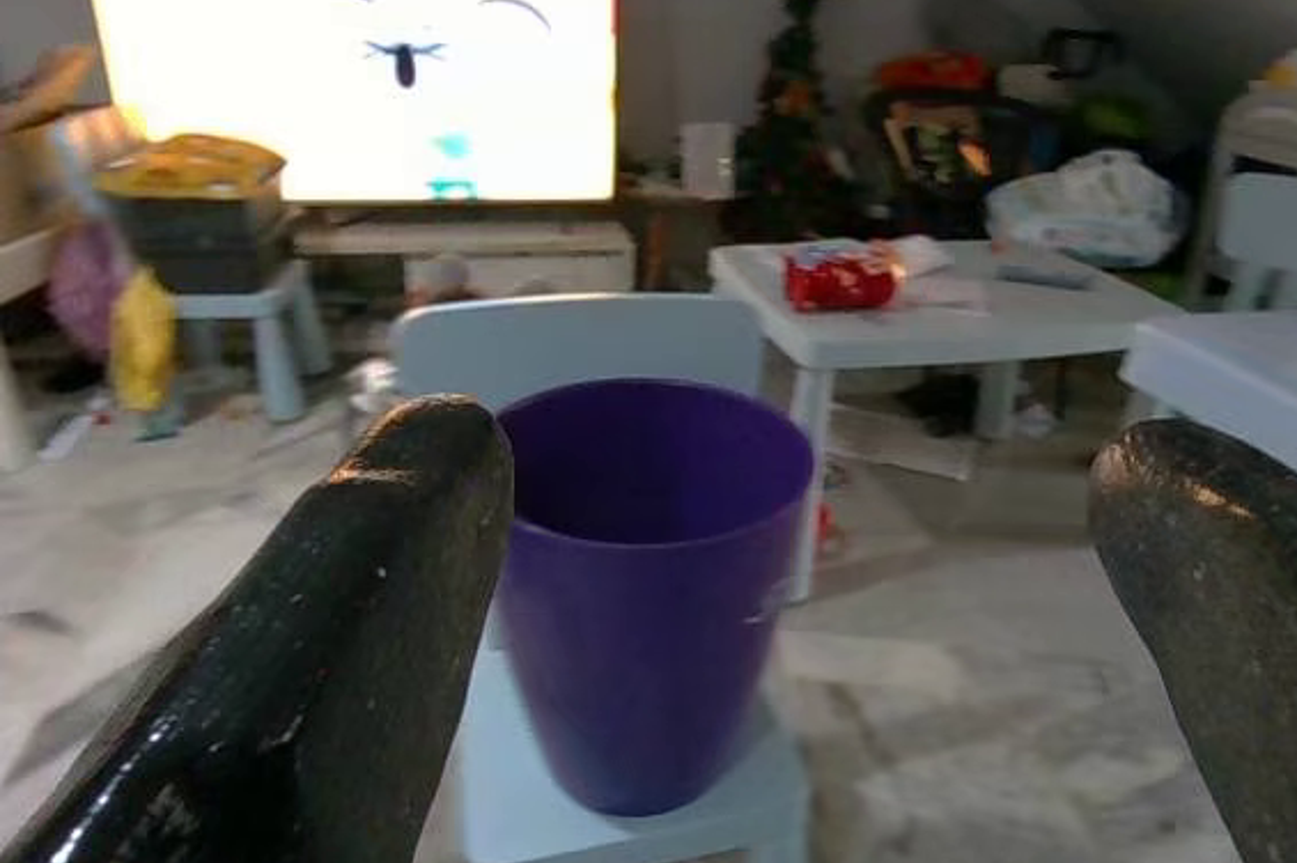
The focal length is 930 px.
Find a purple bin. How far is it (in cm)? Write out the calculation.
Location: (659, 490)
Edges: (647, 814), (658, 382)
Apparent size = sqrt((658 - 647)**2 + (814 - 382)**2) = 432 px
Actual size ~ 37.0 cm
Depth = focal length * actual size / apparent size = 930 * 37.0 / 432 = 79.7 cm
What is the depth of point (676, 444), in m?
0.86
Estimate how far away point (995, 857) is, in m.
1.07
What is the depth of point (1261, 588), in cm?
7.3
